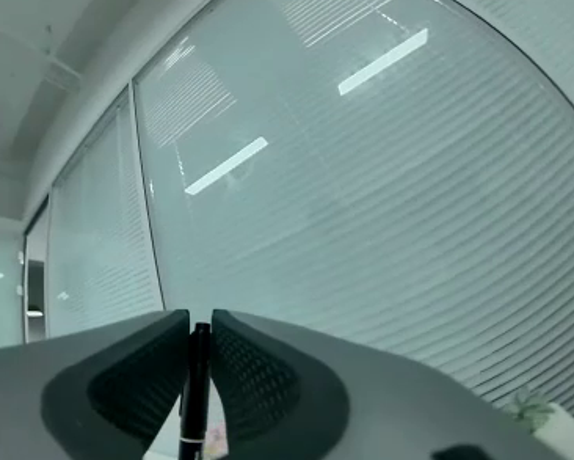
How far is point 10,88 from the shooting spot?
913 mm

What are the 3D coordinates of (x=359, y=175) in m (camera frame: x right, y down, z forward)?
(0.152, -0.108, 0.495)

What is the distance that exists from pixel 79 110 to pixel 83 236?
1.092m

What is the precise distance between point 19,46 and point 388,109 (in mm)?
2567

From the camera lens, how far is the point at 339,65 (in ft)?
1.744

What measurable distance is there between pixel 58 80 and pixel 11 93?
2.047 feet

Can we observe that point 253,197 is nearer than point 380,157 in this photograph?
No

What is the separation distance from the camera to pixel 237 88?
2.099ft

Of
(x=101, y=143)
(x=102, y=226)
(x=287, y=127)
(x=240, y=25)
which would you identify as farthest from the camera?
(x=101, y=143)

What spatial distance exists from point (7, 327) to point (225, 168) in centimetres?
239.4

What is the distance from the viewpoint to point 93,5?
900 mm

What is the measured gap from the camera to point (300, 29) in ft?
1.915

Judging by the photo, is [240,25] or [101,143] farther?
[101,143]

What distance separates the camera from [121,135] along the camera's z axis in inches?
34.44

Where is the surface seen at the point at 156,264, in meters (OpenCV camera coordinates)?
(-0.394, 0.118, 0.654)

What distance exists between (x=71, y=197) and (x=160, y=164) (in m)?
0.880

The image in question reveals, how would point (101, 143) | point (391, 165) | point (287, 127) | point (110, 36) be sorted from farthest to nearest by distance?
point (110, 36) → point (101, 143) → point (287, 127) → point (391, 165)

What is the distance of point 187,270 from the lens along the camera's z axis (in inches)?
24.10

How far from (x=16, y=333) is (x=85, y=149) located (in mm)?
1809

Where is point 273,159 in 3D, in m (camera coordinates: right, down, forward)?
(-0.028, -0.171, 0.568)

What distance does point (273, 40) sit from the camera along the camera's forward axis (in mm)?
616

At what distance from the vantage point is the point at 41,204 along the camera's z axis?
1.255 meters

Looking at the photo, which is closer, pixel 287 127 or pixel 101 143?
pixel 287 127
